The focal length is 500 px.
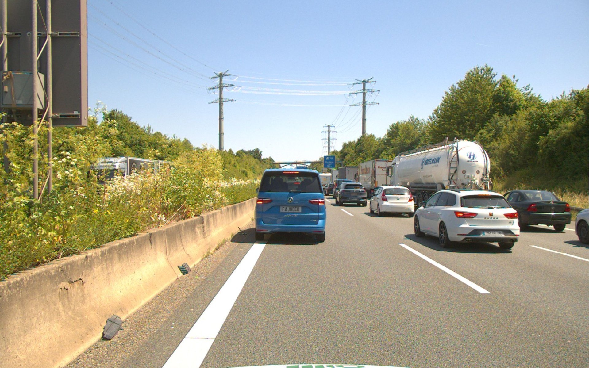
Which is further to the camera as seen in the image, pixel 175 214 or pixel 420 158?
pixel 420 158

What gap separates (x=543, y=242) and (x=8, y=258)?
13366mm

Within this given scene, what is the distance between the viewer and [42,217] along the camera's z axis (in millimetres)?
4531

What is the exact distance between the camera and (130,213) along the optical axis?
7.08 meters

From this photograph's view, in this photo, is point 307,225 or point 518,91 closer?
point 307,225

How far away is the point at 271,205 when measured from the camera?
12548 mm

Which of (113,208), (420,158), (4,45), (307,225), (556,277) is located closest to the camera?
(4,45)

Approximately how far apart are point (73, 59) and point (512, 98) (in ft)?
196

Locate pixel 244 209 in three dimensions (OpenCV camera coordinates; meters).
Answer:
(-2.02, 0.98, 18.04)

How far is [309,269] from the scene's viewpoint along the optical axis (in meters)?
8.88

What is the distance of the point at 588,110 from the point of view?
115ft

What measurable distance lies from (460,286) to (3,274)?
6186 millimetres

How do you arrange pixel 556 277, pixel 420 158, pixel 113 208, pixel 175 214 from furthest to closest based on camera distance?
pixel 420 158
pixel 175 214
pixel 556 277
pixel 113 208

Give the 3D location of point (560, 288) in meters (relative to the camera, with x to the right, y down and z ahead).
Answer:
(3.95, 1.55, 7.52)

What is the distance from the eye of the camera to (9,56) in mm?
5935

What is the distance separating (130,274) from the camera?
236 inches

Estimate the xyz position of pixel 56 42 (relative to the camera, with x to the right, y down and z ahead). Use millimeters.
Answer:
(-2930, -1595, 5982)

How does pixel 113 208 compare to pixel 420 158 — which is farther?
pixel 420 158

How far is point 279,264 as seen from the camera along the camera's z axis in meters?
9.35

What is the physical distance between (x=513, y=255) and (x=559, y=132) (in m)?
29.9

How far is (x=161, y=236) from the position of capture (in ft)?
24.5

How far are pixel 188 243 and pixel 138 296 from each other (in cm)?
314

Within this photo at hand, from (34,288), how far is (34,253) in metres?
0.33
